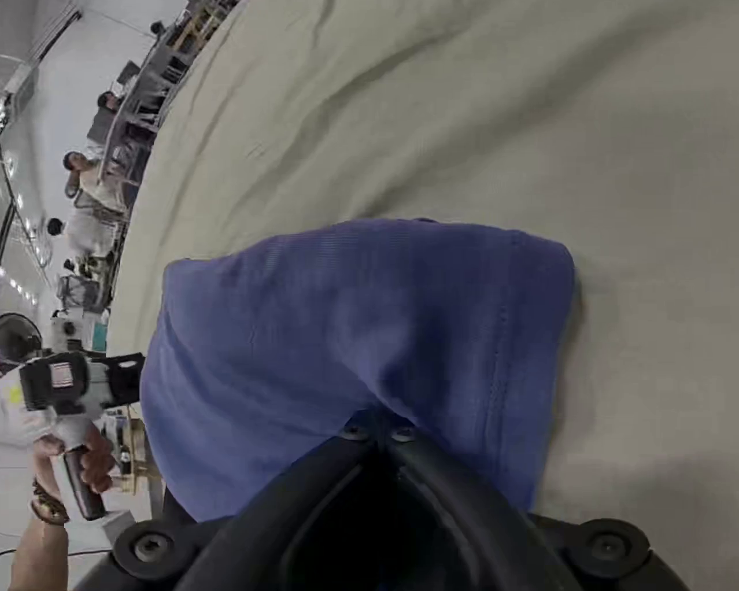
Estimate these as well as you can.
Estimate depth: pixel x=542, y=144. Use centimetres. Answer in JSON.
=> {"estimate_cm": 10.0}
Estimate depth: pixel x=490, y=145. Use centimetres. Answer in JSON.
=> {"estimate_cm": 11.5}
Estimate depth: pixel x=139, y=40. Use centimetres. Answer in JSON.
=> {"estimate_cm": 521.3}
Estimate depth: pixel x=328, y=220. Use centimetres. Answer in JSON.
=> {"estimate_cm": 17.3}
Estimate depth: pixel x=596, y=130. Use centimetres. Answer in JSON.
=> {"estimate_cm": 8.8}
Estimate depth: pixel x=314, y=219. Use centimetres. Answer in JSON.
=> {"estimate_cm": 18.2}
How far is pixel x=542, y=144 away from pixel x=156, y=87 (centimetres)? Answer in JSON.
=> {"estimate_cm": 233.4}
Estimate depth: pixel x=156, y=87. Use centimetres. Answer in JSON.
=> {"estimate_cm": 149.9}
